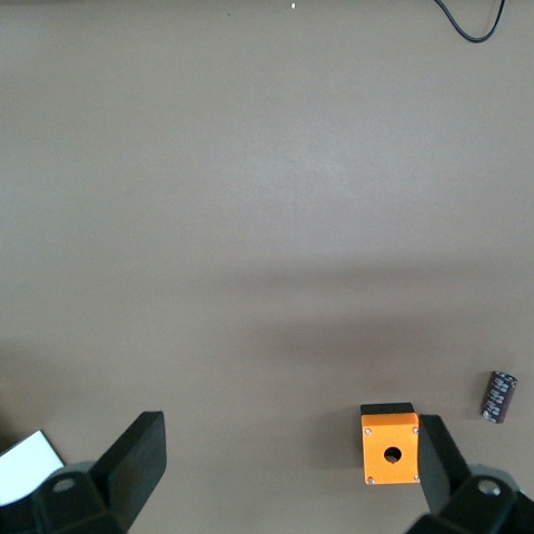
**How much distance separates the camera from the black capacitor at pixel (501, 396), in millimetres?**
553 millimetres

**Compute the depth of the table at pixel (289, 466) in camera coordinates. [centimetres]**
60.2 centimetres

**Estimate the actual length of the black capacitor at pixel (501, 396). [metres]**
0.066 metres

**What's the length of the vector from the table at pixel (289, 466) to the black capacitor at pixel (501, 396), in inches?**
11.9 inches

